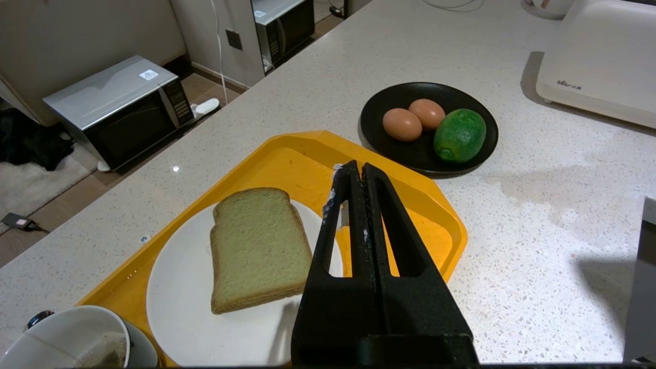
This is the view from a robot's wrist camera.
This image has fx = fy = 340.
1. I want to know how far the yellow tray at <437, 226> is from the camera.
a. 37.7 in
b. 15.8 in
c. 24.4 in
b
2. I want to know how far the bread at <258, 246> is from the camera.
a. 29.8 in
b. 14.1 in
b
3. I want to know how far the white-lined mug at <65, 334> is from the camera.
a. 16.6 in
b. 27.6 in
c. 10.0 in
c
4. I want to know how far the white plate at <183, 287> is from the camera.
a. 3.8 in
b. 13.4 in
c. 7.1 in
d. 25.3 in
b
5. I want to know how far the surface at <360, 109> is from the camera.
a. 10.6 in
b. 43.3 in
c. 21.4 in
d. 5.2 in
c
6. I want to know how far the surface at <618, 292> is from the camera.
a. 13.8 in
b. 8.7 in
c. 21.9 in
a
